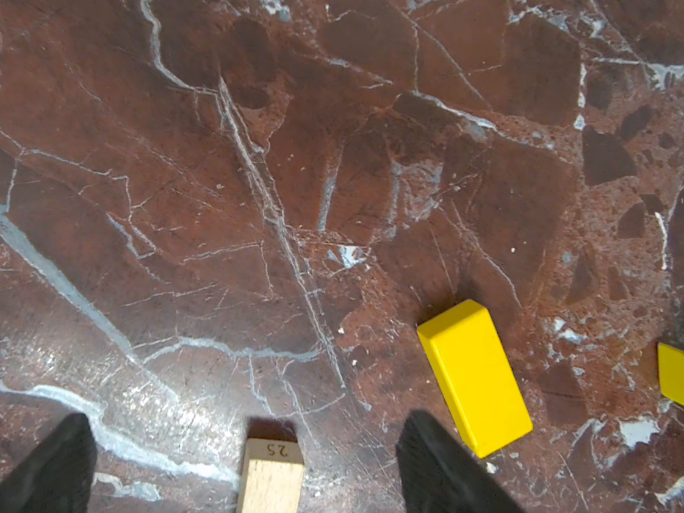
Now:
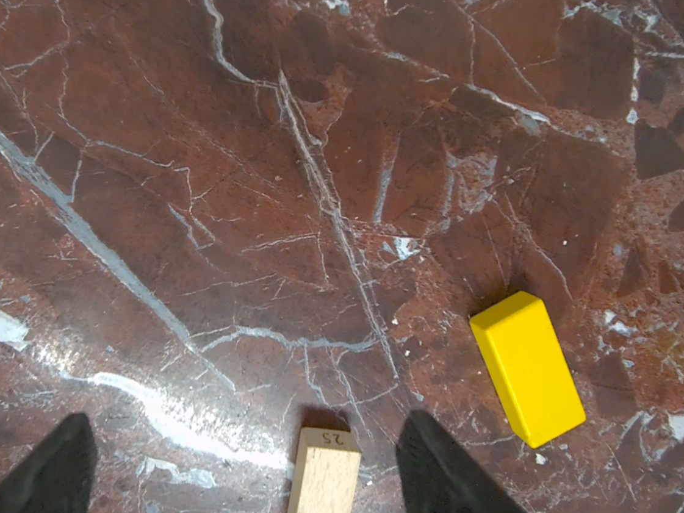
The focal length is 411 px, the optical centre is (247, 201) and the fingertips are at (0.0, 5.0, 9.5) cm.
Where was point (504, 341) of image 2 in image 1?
[449, 350]
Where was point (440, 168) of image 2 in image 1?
[385, 175]
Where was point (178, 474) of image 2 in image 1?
[121, 488]
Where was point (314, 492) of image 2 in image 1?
[257, 505]
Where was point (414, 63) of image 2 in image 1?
[357, 69]
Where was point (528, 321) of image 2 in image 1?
[473, 330]
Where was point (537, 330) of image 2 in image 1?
[482, 339]
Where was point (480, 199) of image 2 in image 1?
[426, 207]
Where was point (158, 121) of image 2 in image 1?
[95, 128]
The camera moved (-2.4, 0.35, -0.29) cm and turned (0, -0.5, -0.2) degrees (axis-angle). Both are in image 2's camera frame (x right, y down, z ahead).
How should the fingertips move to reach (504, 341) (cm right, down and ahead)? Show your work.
Same point in image 1: (449, 350)
Lens distortion: small
With the camera's turn undone = (449, 350) rotated by (0, 0.5, 0.2) degrees = (453, 351)
Shift in x = 453 - 504 = -51 px
Pixels from centre = 453 - 247 = 206 px
Depth = (focal length * move right - pixels from centre * move ahead) / shift = (411 * (-2.4) - 206 * (-0.29)) / (-51) = (-986.4 - (-59.74)) / (-51) = -926.66 / (-51) = 18.2 cm
Right of the camera ~ 11.4 cm
Down from the camera ~ 5.8 cm
From the fingertips = (right, down, depth) - fingertips = (11.4, 5.8, 18.2) - (0.0, 5.0, 9.5) = (11.4, 0.8, 8.7) cm
Would closing now pinch that exact spot? no
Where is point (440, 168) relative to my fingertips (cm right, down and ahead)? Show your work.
Same point in image 1: (385, 175)
Lens distortion: small
With the camera's turn undone = (385, 175) rotated by (0, 0.5, 0.2) degrees = (389, 175)
Shift in x = 389 - 440 = -51 px
Pixels from centre = 389 - 247 = 142 px
Depth = (focal length * move right - pixels from centre * move ahead) / shift = (411 * (-2.4) - 142 * (-0.29)) / (-51) = (-986.4 - (-41.18)) / (-51) = -945.22 / (-51) = 18.5 cm
Right of the camera = (x - centre x) * depth / focal length = (440 - 247) * 18.5 / 411 = 8.7 cm
Down from the camera = (y - centre y) * depth / focal length = (168 - 201) * 18.5 / 411 = -1.5 cm
From the fingertips = (right, down, depth) - fingertips = (8.7, -1.5, 18.5) - (0.0, 5.0, 9.5) = (8.7, -6.5, 9.0) cm
Would closing now pinch that exact spot? no
